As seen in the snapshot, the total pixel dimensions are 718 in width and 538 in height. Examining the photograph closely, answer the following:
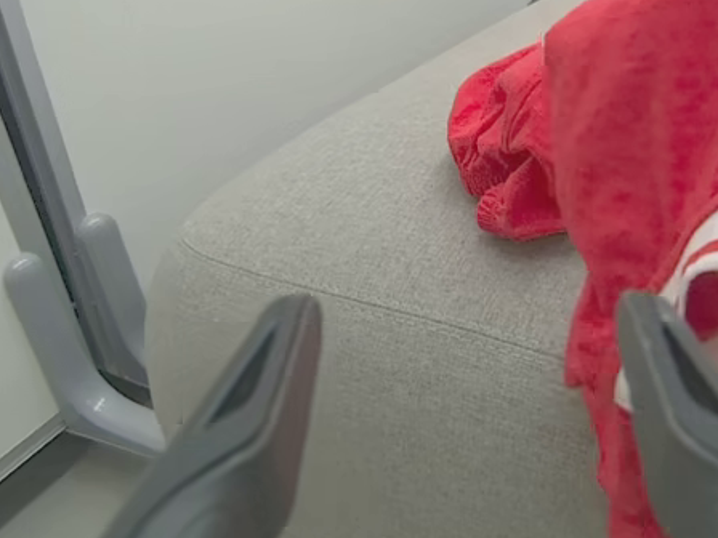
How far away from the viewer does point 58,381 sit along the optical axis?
78.0 centimetres

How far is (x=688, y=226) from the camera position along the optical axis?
7.46 inches

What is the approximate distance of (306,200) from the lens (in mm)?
494

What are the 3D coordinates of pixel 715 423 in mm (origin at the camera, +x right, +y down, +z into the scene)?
(35, 15, 73)

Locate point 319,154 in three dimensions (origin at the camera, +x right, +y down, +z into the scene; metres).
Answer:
(-0.025, -0.078, 0.544)

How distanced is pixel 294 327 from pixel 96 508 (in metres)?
0.764

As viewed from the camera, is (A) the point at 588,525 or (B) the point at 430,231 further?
(B) the point at 430,231

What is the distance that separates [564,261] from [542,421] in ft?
0.268

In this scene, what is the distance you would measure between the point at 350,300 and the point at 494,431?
10.7cm

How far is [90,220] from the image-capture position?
0.777 meters

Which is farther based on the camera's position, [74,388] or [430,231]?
[74,388]

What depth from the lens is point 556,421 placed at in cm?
35.0

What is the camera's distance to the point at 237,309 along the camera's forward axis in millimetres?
469

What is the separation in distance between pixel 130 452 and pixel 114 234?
0.230 m

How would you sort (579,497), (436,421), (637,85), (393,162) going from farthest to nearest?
(393,162) → (436,421) → (579,497) → (637,85)

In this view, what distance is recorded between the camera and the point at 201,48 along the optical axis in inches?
33.20

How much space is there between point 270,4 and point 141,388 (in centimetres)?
44.2

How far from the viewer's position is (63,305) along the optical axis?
0.776 m

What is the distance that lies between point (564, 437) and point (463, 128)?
0.585 feet

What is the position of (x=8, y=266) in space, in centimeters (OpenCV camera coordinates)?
(-29.4, -0.2, 72.2)

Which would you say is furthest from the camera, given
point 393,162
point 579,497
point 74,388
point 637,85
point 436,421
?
point 74,388

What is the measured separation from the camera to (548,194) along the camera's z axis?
1.198ft

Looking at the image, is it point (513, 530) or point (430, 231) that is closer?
point (513, 530)
